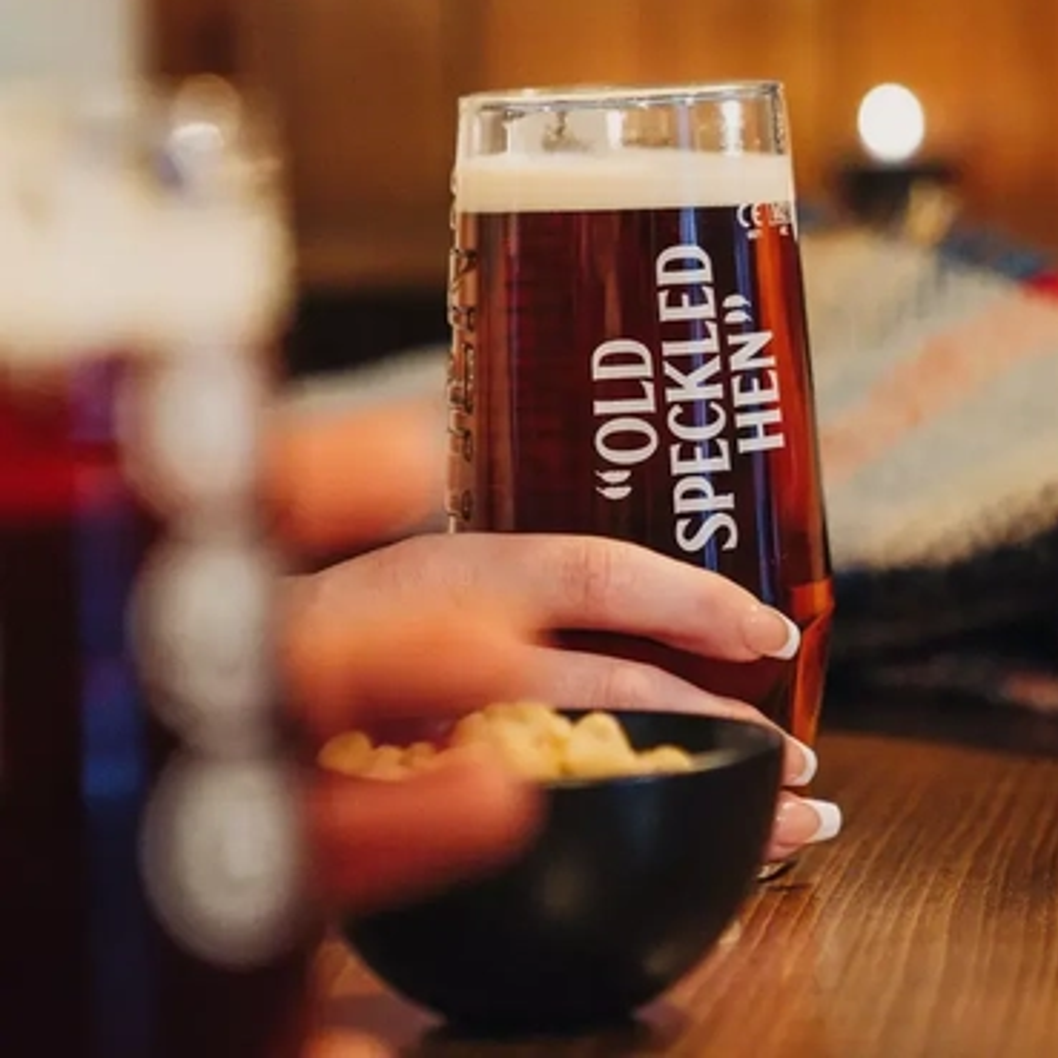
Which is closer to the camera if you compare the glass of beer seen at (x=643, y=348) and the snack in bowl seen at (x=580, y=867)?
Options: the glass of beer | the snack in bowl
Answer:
the snack in bowl
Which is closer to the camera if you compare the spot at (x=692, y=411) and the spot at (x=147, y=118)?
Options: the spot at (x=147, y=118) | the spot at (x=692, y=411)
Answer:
the spot at (x=147, y=118)
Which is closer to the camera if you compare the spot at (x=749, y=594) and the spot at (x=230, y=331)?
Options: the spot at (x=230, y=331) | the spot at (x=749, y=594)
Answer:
the spot at (x=230, y=331)
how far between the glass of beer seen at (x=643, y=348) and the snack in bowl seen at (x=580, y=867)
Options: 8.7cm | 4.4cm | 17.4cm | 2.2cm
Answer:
17.4cm
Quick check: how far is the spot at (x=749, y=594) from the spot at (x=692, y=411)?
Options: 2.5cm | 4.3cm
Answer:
4.3cm
